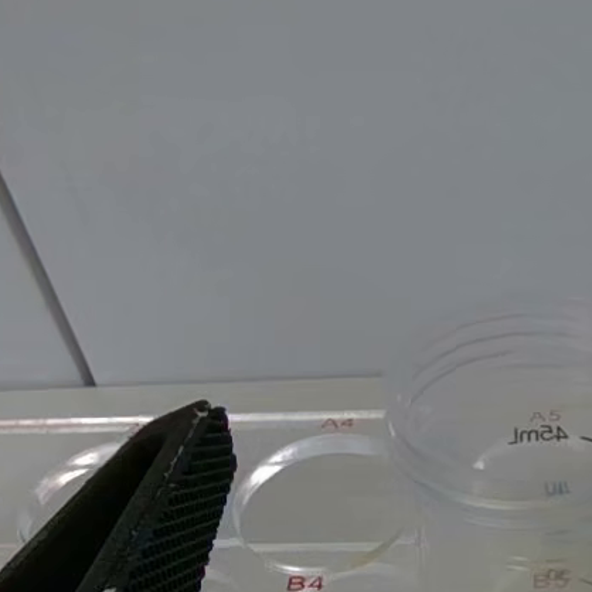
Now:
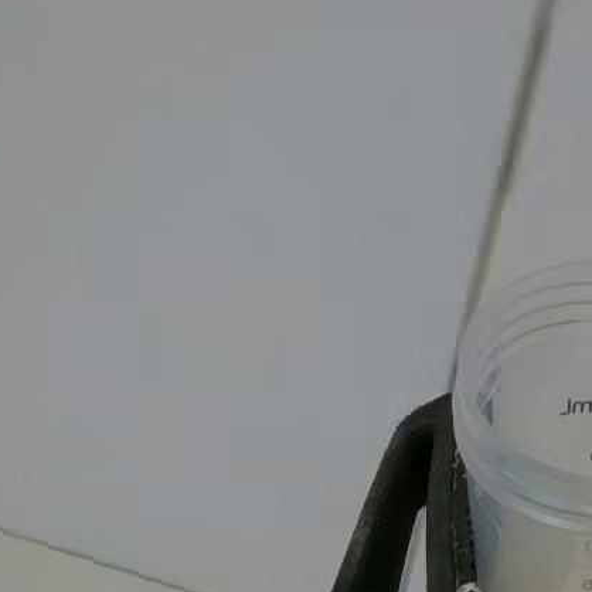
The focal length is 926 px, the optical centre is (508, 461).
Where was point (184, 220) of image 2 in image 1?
out of view
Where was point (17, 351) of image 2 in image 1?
out of view
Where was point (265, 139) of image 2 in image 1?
out of view
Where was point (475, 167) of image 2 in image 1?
out of view
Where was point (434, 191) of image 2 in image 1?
out of view
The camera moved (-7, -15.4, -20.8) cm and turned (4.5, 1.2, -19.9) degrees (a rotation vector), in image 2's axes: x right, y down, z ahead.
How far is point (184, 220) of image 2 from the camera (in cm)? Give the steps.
Match in image 1: out of view, so can't triangulate
Depth by eye ~ 35.9 cm
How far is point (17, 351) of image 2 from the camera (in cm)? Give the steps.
Match in image 1: out of view, so can't triangulate
Depth by eye ~ 41.9 cm
